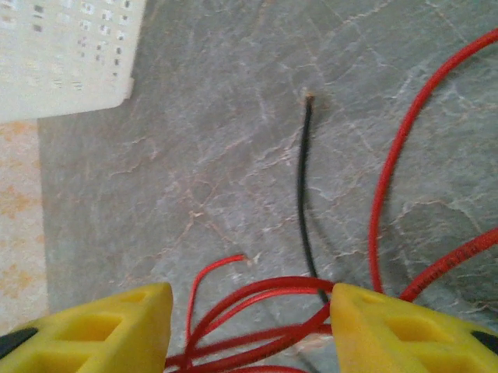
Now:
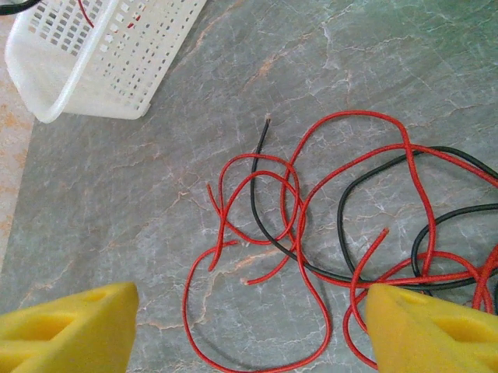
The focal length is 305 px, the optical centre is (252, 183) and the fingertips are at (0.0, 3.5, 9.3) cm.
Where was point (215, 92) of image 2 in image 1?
[214, 37]
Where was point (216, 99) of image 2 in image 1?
[217, 50]
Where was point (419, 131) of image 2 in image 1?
out of view
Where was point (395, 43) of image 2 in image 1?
out of view
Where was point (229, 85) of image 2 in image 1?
[234, 19]
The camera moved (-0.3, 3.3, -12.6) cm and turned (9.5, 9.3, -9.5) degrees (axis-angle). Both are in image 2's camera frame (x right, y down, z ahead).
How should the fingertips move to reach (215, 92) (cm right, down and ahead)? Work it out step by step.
Match in image 1: (214, 37)
Lens distortion: small
Without the rotation = (214, 37) rotated by (-9.5, -9.3, 9.5) degrees = (187, 84)
Parallax in x = 187 − 215 = -28 px
Pixels from centre = 187 − 252 = -65 px
Depth = (focal length × move right − pixels from centre × move ahead) ÷ parallax = (305 × (-0.3) − (-65) × (-12.6)) ÷ (-28) = (-91.5 − 819) ÷ (-28) = -910.5 ÷ (-28) = 32.5 cm
Right of the camera = (x − centre x) × depth ÷ focal length = (215 − 252) × 32.5 ÷ 305 = -3.9 cm
Down from the camera = (y − centre y) × depth ÷ focal length = (92 − 183) × 32.5 ÷ 305 = -9.7 cm
From the fingertips = (right, down, depth) − fingertips = (-3.9, -9.7, 32.5) − (0.0, 3.5, 9.3) = (-3.9, -13.2, 23.2) cm
Is that point where the fingertips would close? no
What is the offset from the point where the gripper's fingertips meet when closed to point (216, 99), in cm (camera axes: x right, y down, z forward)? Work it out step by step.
Match in image 1: (217, 50)
Lens distortion: small
Without the rotation = (217, 50) rotated by (-9.5, -9.3, 9.5) degrees = (187, 96)
Parallax in x = 187 − 216 = -29 px
Pixels from centre = 187 − 252 = -65 px
Depth = (focal length × move right − pixels from centre × move ahead) ÷ parallax = (305 × (-0.3) − (-65) × (-12.6)) ÷ (-29) = (-91.5 − 819) ÷ (-29) = -910.5 ÷ (-29) = 31.4 cm
Right of the camera ≈ -3.7 cm
Down from the camera ≈ -8.8 cm
From the fingertips = (right, down, depth) − fingertips = (-3.7, -8.8, 31.4) − (0.0, 3.5, 9.3) = (-3.7, -12.3, 22.1) cm
Is that point where the fingertips would close? no
